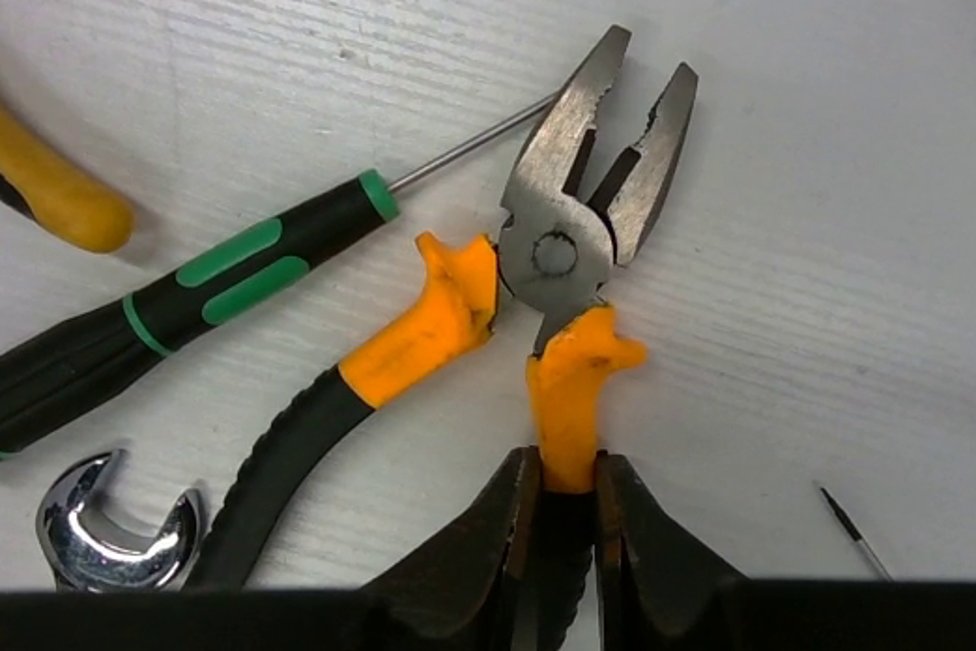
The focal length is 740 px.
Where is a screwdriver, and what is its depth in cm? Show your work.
Pixel: (23, 173)
Edge pixels: (14, 209), (58, 153)
Size in pixels = √((58 − 14)² + (209 − 153)²) = 71 px
Real size ≈ 1.2 cm
Depth = focal length × real size ÷ size in pixels = 740 × 1.2 ÷ 71 = 12.5 cm
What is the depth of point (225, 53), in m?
0.13
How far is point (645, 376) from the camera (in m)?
0.15
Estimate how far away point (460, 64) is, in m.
0.14
